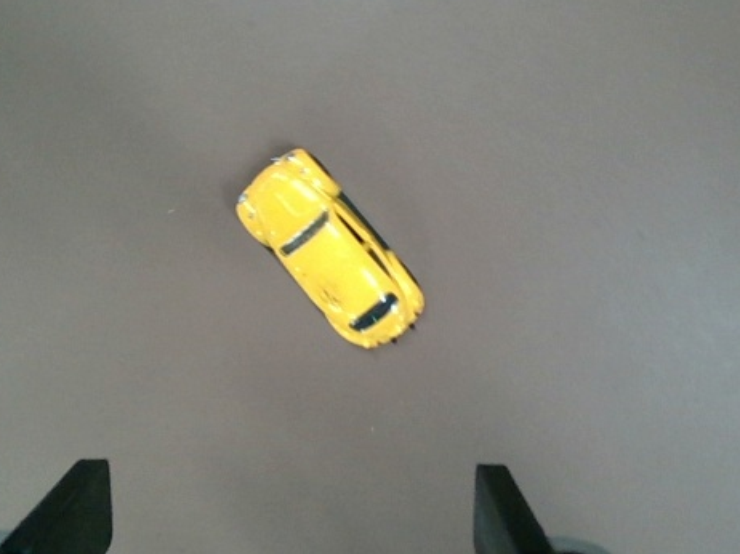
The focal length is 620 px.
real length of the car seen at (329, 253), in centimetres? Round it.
10 cm
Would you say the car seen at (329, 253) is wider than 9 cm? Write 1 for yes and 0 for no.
0
